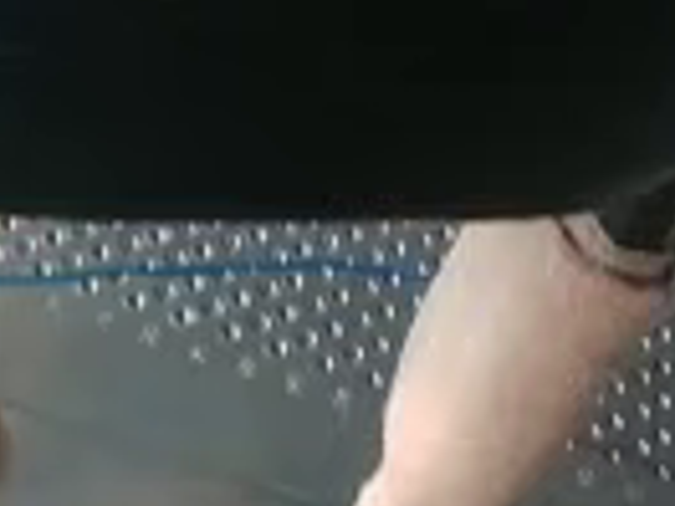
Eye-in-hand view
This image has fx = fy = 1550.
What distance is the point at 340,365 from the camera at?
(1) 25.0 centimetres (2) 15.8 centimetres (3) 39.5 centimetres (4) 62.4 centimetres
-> 4
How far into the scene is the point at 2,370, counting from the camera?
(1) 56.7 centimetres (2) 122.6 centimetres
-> 1
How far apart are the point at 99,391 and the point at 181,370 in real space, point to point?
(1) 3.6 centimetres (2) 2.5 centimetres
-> 1
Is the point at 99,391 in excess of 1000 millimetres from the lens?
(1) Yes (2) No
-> 2
